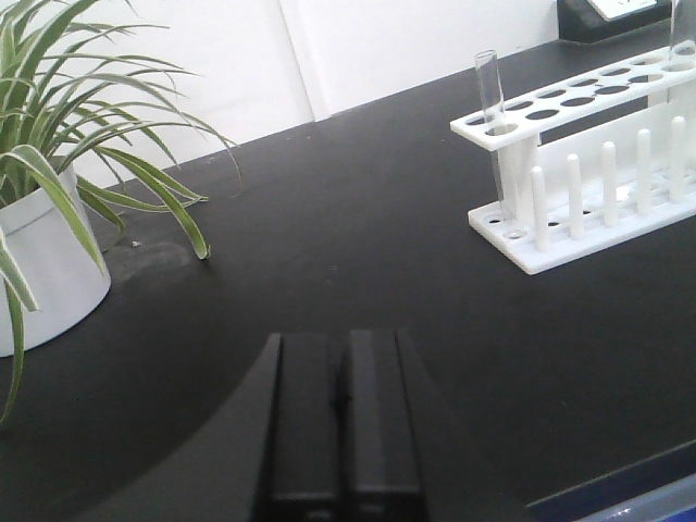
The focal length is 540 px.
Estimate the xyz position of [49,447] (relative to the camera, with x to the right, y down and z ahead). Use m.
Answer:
(-0.194, 0.141, 0.361)

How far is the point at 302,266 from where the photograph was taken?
0.485m

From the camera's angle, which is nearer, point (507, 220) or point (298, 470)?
point (298, 470)

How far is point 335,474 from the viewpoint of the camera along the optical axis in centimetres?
7.8

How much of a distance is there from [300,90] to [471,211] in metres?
0.493

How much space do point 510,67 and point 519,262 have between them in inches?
22.38

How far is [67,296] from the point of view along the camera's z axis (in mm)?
488

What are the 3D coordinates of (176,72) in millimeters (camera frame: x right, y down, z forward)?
(-248, -254, 823)

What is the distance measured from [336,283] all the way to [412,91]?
54.2 cm

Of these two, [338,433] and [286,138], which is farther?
[286,138]

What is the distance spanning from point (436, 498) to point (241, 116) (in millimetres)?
861

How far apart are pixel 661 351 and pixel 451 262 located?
0.161 m

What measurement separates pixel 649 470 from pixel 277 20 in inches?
30.12

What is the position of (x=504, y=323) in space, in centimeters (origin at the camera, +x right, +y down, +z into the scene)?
(10.8, 5.6, 35.1)

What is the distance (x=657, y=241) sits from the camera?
381 millimetres

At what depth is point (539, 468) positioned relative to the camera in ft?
0.852

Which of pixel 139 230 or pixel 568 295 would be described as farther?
pixel 139 230

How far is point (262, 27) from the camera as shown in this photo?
82.6cm

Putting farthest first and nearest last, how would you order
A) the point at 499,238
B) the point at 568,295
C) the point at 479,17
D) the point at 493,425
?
the point at 479,17, the point at 499,238, the point at 568,295, the point at 493,425

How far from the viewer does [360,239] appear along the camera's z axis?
0.500 meters

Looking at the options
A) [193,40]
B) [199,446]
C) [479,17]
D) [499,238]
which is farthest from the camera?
[479,17]

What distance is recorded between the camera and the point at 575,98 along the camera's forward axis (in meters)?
0.406

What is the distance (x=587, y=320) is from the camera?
0.334 metres
